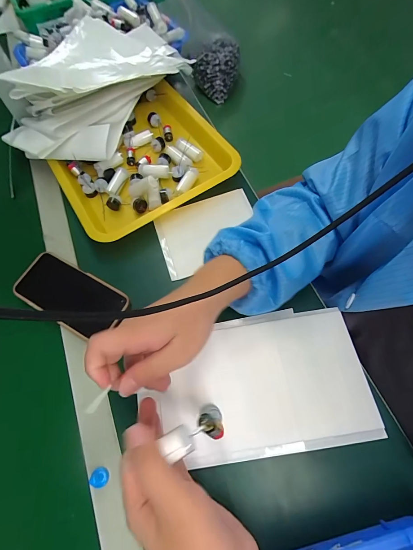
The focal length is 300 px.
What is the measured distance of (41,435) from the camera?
45.6 centimetres

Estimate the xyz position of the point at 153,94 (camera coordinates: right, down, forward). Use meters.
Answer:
(-0.102, -0.344, 0.562)

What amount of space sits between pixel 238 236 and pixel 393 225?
5.97 inches

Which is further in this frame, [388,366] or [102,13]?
[102,13]

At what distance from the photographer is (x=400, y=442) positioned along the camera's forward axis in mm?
319

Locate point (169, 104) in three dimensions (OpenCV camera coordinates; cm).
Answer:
(-7.0, -32.4, 56.2)

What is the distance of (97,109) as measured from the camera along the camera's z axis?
1.585ft

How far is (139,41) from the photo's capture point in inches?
22.02

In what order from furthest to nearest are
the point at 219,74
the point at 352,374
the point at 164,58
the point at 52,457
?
1. the point at 219,74
2. the point at 164,58
3. the point at 52,457
4. the point at 352,374

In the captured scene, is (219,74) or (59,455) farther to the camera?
(219,74)

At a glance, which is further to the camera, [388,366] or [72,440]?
[72,440]

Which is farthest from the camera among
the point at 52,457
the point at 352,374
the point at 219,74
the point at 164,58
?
the point at 219,74

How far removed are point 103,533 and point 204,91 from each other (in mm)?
1963

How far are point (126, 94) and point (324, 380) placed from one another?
0.532 m

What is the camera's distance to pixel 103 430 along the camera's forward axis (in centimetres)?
34.2

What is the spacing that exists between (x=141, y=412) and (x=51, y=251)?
28.7 cm

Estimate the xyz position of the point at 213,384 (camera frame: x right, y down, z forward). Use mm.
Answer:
(8, 133, 356)

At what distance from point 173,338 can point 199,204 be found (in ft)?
0.867

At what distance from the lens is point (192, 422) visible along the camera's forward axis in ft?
1.076

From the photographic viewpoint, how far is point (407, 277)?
264mm

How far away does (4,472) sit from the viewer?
40.9 cm

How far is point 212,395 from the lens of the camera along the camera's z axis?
0.351 metres

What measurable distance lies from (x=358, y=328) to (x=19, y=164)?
0.591 m
